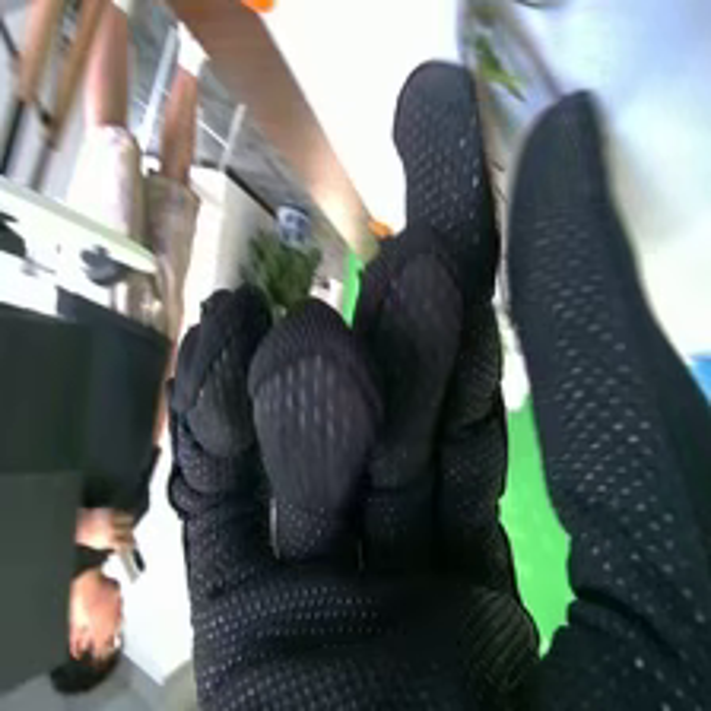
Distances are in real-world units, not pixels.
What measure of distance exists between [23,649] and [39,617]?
2.9cm

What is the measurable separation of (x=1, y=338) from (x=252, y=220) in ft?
8.365

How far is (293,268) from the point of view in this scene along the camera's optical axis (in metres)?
2.941

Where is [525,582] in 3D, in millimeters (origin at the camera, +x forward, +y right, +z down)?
(1197, 559, 433)

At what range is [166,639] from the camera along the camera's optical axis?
2846 mm

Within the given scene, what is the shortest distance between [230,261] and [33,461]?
245.5 centimetres

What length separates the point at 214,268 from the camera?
9.278ft

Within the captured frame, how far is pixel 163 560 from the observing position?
2.873 metres

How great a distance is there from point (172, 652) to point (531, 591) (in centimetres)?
287.3

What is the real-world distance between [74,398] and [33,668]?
0.852 feet

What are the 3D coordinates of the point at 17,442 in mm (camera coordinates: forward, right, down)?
(581, -558, 82)

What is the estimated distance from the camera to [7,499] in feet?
1.876

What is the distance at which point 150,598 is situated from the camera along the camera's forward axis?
9.413ft

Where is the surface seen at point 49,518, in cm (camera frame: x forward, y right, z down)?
(61.8, -53.8, 16.2)

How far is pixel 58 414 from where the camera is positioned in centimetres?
63.0

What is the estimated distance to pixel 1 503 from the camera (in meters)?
0.565

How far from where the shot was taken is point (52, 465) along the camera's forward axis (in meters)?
0.622

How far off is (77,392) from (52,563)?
6.75 inches
